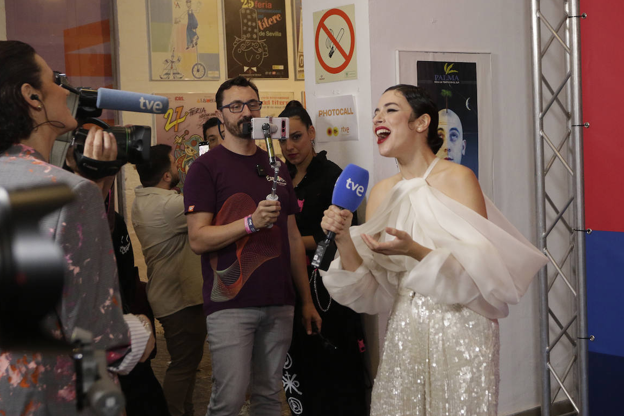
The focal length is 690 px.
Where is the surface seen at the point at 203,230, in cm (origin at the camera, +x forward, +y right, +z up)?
(281, -44, -9)

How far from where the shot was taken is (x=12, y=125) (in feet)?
4.83

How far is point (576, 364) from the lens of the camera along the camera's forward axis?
397 centimetres

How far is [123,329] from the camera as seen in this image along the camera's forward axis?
1.55 metres

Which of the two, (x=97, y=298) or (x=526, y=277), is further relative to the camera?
(x=526, y=277)

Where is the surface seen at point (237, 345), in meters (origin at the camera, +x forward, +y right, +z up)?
(2.80, -0.30, -0.56)

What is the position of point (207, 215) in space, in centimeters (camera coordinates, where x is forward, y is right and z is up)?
(286, -43, -3)

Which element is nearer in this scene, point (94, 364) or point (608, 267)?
point (94, 364)

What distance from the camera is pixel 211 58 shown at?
6.24 metres

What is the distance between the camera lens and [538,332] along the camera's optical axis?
3.94 meters

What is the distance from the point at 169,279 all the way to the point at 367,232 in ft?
5.04

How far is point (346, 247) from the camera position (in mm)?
2492

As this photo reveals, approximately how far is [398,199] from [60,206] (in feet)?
6.22

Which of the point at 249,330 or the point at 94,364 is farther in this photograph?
the point at 249,330

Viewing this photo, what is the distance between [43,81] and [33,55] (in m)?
0.06

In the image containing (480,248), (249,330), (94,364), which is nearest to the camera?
(94,364)

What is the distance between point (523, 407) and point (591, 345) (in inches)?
24.6

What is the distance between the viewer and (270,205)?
8.69ft

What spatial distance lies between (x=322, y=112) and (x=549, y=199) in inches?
52.5

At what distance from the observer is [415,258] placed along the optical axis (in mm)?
2242

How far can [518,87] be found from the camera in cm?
389

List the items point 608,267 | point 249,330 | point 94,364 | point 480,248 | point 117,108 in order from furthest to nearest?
point 608,267, point 249,330, point 480,248, point 117,108, point 94,364

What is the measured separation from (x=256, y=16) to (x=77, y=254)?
5.38 m
